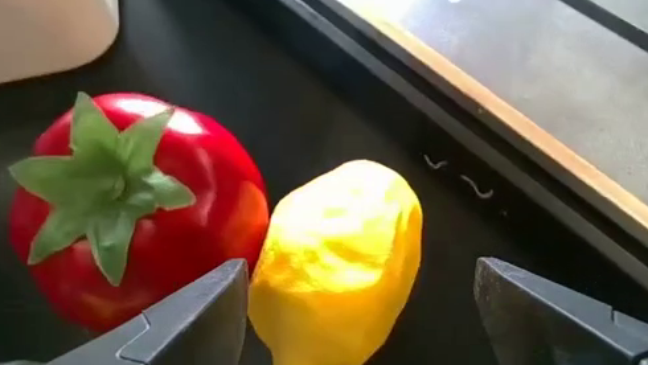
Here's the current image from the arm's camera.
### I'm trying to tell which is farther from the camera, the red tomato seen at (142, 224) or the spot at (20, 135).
The spot at (20, 135) lies farther out.

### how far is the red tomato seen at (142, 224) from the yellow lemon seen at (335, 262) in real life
Estimated: 0.050 metres.

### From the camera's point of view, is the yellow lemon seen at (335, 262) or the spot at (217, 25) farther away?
The spot at (217, 25), I'd say.

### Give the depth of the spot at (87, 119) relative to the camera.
The spot at (87, 119) sits about 0.112 metres away.

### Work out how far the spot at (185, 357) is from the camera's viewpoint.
It's about 0.067 metres away.

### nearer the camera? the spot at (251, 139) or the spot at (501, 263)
The spot at (501, 263) is nearer.

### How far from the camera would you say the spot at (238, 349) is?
Looks like 0.094 metres.

